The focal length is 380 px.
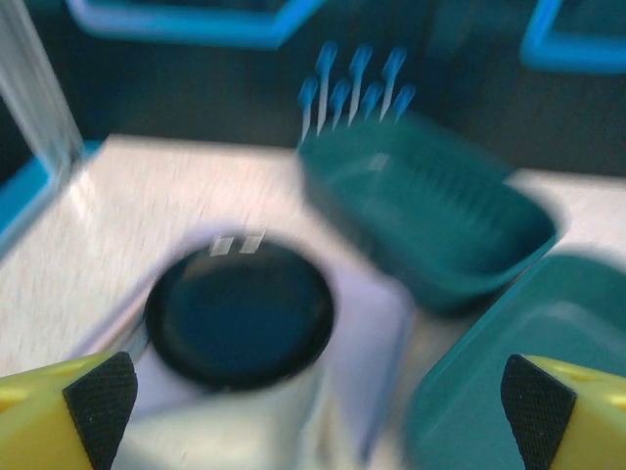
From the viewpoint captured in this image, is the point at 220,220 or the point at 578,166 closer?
the point at 220,220

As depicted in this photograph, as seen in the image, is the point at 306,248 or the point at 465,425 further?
the point at 306,248

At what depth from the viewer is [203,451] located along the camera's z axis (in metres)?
0.22

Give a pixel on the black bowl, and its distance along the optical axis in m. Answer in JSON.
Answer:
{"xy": [240, 313], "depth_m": 0.310}

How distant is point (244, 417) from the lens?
0.23 m

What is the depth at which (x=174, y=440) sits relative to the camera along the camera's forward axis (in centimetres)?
22.8

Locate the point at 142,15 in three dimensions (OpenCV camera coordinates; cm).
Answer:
(-18.2, -23.3, 40.1)

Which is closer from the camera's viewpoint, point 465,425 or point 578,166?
point 465,425

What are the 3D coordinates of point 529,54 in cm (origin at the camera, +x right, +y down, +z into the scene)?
(22.9, -19.0, 39.8)

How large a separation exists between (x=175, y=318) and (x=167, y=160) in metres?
0.26

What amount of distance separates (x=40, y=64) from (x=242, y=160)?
24.9 cm

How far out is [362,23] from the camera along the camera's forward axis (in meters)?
0.39

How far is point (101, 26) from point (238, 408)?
422 mm

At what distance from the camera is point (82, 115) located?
48.6cm

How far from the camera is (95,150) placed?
501 mm

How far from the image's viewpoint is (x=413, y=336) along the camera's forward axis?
1.038 ft

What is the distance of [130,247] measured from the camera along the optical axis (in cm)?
37.0

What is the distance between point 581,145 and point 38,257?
61.1 cm
